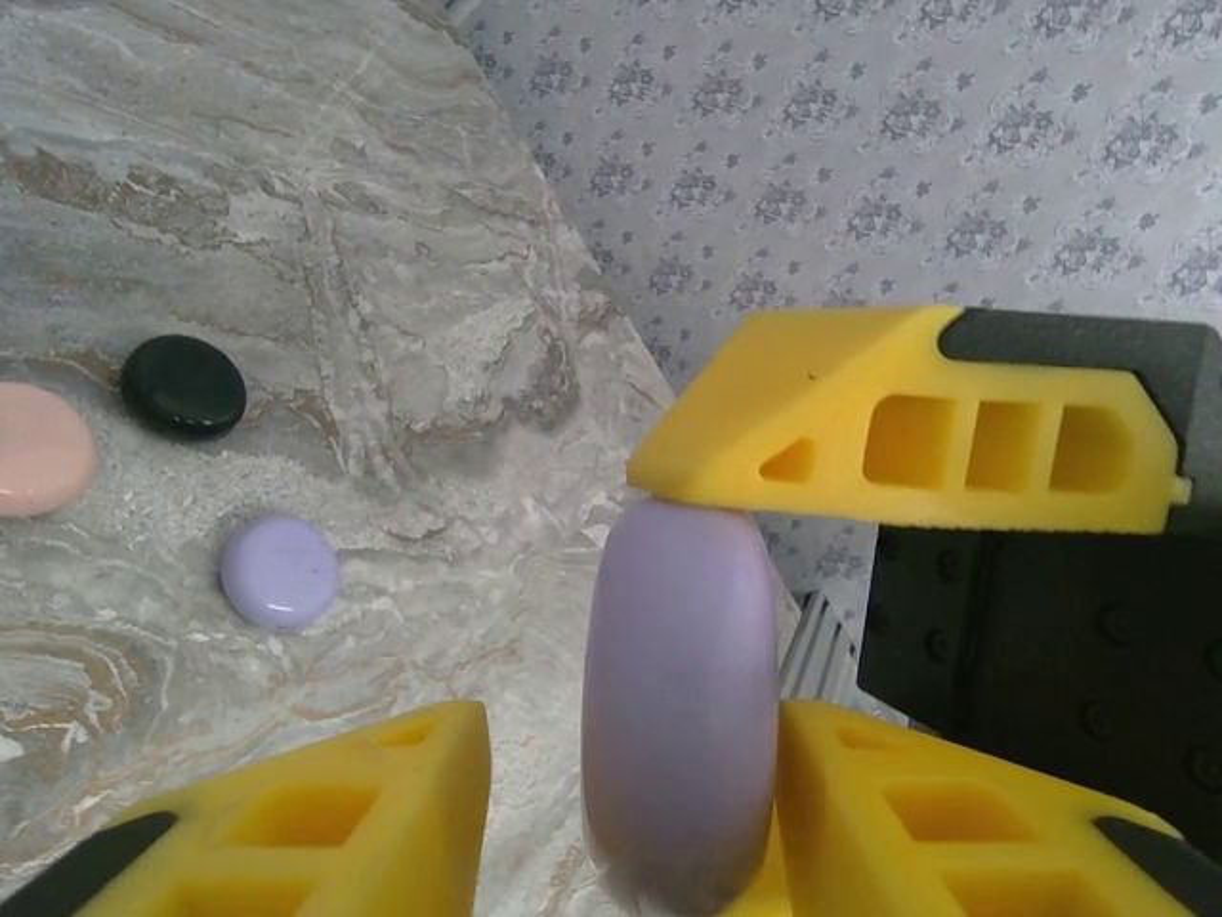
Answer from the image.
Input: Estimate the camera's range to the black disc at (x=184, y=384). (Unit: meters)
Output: ~0.315 meters
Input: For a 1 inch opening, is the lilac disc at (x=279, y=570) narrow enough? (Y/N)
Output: N
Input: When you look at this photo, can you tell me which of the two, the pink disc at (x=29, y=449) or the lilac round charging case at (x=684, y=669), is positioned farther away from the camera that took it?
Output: The pink disc
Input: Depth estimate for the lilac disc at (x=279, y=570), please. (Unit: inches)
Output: ~12.4 inches
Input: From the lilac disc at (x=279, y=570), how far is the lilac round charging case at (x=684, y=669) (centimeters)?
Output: ~28.8 centimeters
